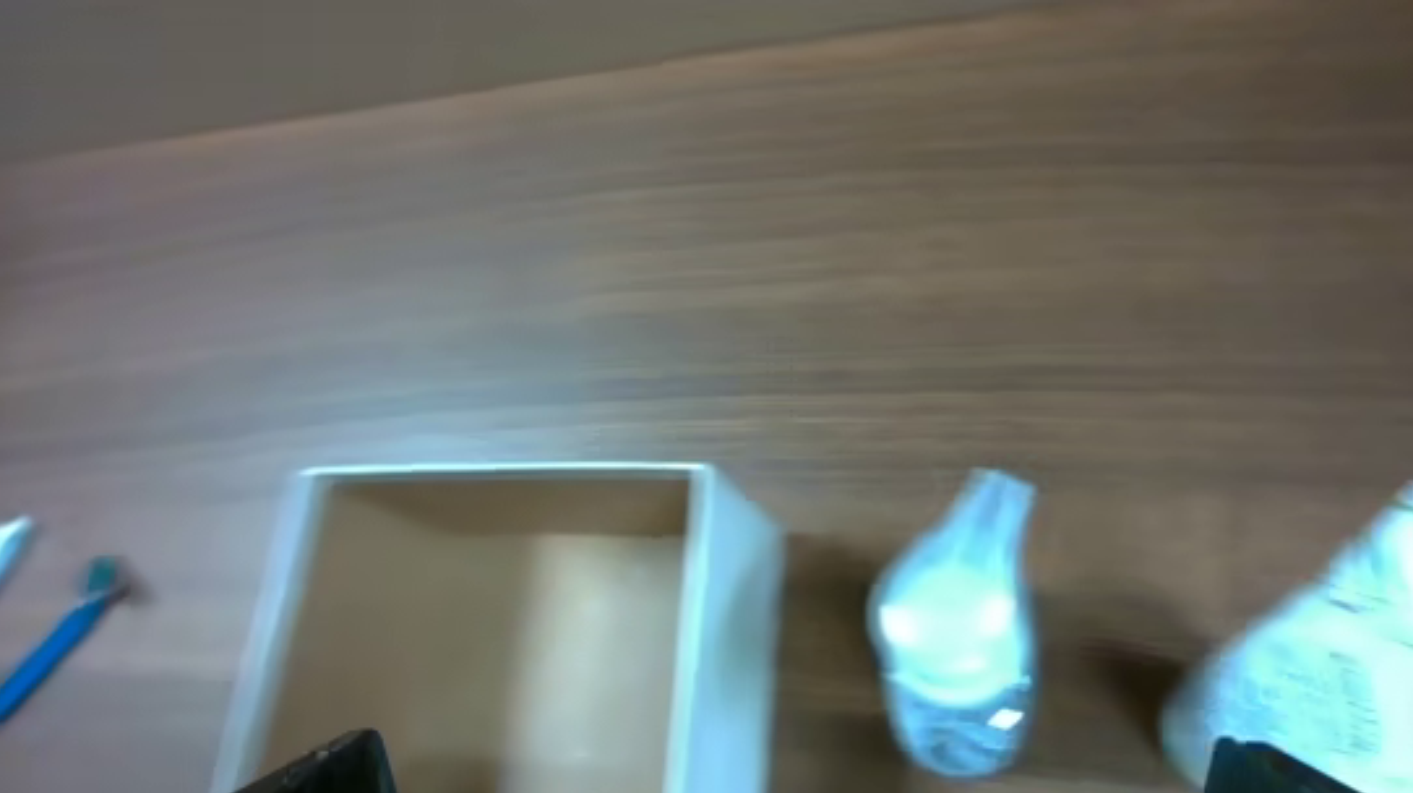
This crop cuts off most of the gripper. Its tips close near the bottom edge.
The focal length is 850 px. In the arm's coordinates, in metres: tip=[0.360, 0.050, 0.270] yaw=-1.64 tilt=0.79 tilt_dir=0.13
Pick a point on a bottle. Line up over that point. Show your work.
Bottle: at (952, 627)
Spot straight below the gripper: (941, 774)
Offset right in the picture: about 0.008 m
Offset up in the picture: about 0.037 m
Picture right, in the arm's axes = (cos(yaw), sin(yaw)) = (cos(-1.64), sin(-1.64)) = (-0.069, -0.998)
Picture up, in the arm's axes = (-sin(yaw), cos(yaw)) = (0.998, -0.069)
Move = offset right * picture right + offset up * picture up = 0.008 * (-0.069, -0.998) + 0.037 * (0.998, -0.069) = (0.036, -0.011) m
Goal = tip + move = (0.360, 0.050) + (0.036, -0.011) = (0.396, 0.039) m
Length of the move = sqrt(0.036^2 + (-0.011)^2) = 0.038 m
Already lined up (within 0.02 m)? 0.038 >= 0.02, so no
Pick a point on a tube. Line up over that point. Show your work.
Tube: at (1364, 682)
Spot straight below the gripper: (941, 774)
Offset right in the picture: about 0.100 m
Offset up in the picture: about 0.020 m
Picture right, in the arm's axes = (cos(yaw), sin(yaw)) = (cos(-1.64), sin(-1.64)) = (-0.069, -0.998)
Picture up, in the arm's axes = (-sin(yaw), cos(yaw)) = (0.998, -0.069)
Move = offset right * picture right + offset up * picture up = 0.100 * (-0.069, -0.998) + 0.020 * (0.998, -0.069) = (0.013, -0.101) m
Goal = tip + move = (0.360, 0.050) + (0.013, -0.101) = (0.373, -0.051) m
Length of the move = sqrt(0.013^2 + (-0.101)^2) = 0.102 m
Already lined up (within 0.02 m)? 0.102 >= 0.02, so no
